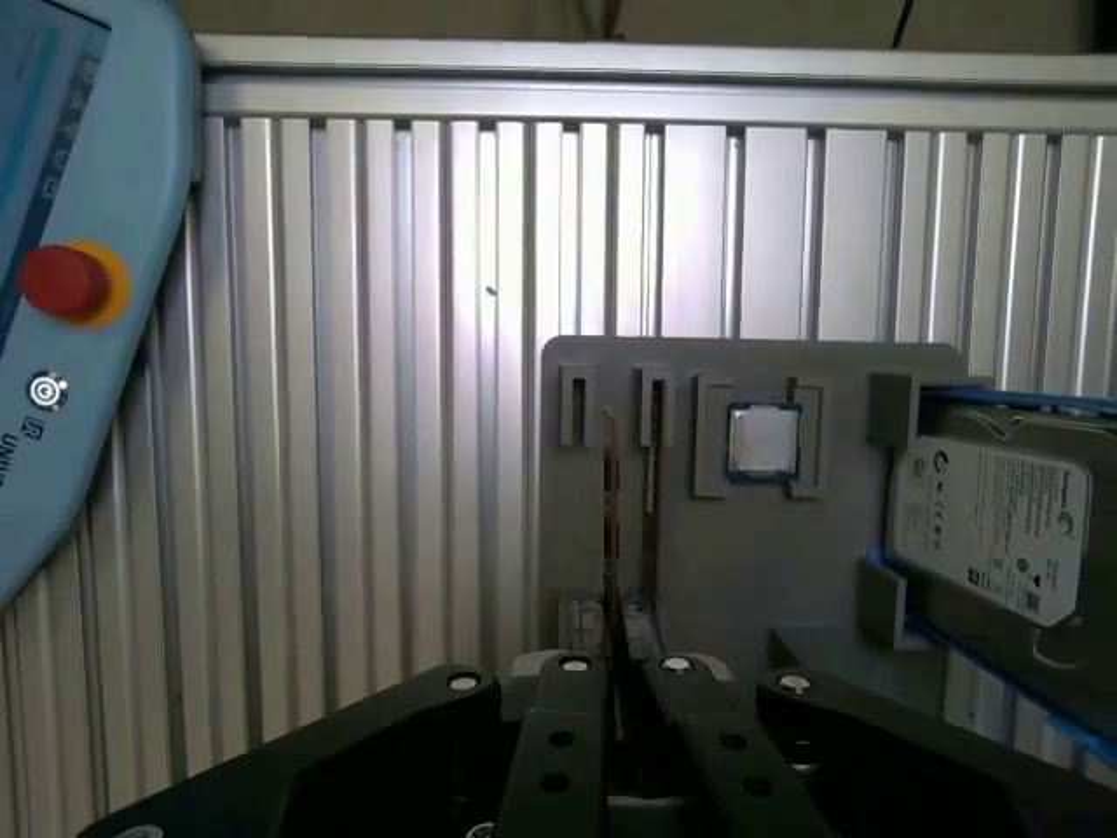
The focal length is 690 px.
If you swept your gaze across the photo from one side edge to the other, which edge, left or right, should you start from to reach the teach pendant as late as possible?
right
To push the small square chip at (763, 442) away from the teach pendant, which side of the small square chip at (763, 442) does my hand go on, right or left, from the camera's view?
left
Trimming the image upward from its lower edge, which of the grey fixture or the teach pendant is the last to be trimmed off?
the teach pendant
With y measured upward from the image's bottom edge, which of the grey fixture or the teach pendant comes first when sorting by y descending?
the teach pendant
